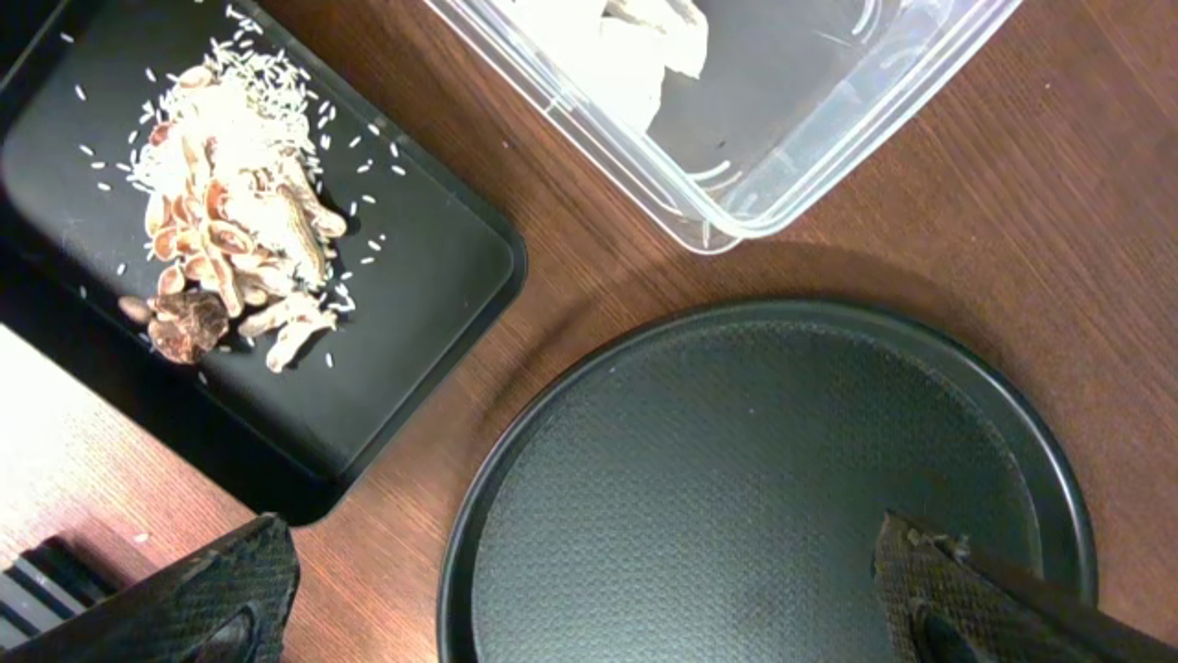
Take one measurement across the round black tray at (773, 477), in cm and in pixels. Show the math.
Physical size ~ 32.5 cm
Opposite edges: (473, 480), (1074, 480)
Size in pixels = 1074 - 473 = 601 px
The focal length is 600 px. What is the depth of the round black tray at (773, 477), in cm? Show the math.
Distance = focal length * physical size / size in pixels = 600 * 32.5 / 601 = 32.4 cm
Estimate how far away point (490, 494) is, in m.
0.326
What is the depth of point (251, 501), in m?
0.295
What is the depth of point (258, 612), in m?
0.085
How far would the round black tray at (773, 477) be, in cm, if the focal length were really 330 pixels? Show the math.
Distance = focal length * physical size / size in pixels = 330 * 32.5 / 601 = 17.8 cm
